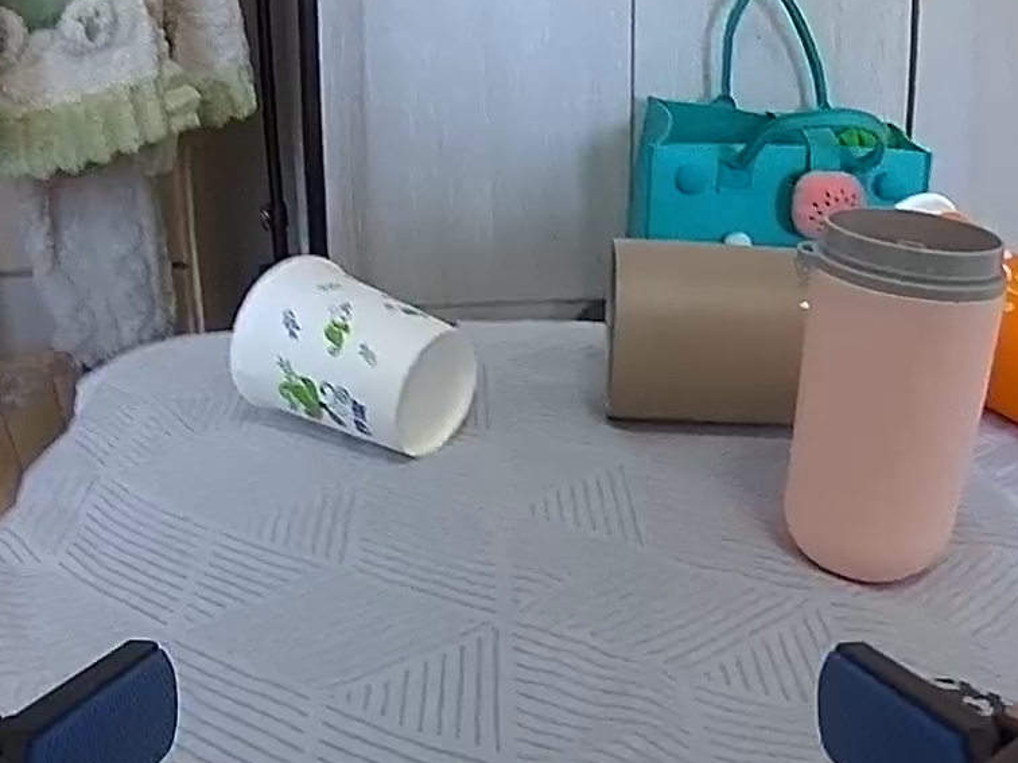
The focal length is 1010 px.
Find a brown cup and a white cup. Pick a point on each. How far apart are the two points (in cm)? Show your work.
Brown cup: pixel (695, 347), depth ≈ 39.2 cm
White cup: pixel (345, 372), depth ≈ 37.9 cm
Offset across the image ≈ 13.7 cm
Depth offset = 39.2 − 37.9 = 1.3 cm
Straight-line distance = √(offset across the image² + depth offset²) = √(13.7² + 1.3²) = 13.8 cm
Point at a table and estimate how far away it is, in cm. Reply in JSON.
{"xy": [474, 610], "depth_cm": 30.3}
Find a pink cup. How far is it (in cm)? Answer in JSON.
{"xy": [885, 407], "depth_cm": 28.3}
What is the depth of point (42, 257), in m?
1.00
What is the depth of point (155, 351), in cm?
48.8
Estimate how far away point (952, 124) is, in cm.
110.9
